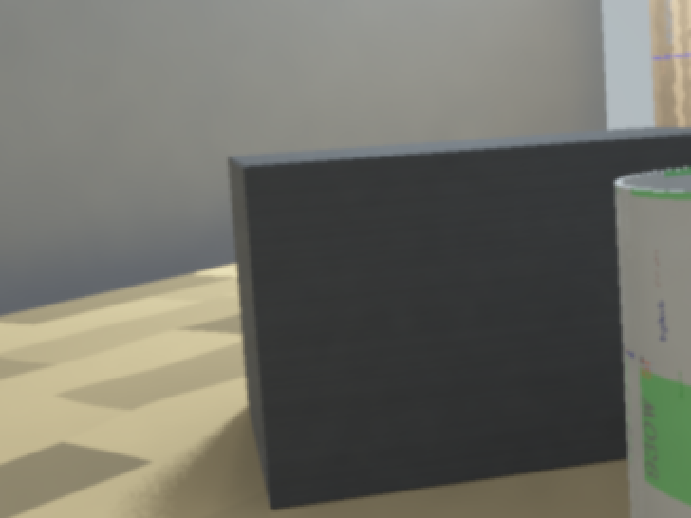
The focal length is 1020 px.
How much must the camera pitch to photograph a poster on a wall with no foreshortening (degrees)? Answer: 8
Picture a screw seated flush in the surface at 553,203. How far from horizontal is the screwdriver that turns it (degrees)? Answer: 0
